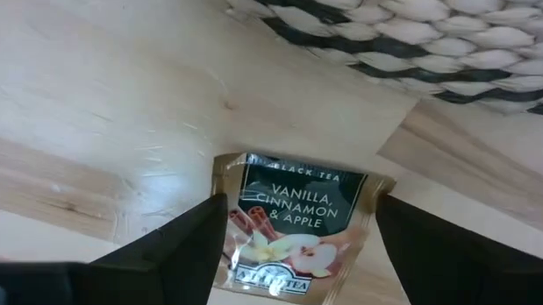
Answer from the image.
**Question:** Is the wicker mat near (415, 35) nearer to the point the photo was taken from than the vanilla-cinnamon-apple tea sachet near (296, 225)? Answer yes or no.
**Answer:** yes

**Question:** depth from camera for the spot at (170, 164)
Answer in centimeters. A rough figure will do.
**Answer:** 10 cm

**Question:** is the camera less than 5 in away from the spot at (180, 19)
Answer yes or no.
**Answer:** yes

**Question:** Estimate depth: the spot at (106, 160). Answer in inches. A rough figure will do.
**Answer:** 4 in

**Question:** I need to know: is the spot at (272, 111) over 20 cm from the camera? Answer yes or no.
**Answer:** no

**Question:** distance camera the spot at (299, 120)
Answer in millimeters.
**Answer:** 90 mm

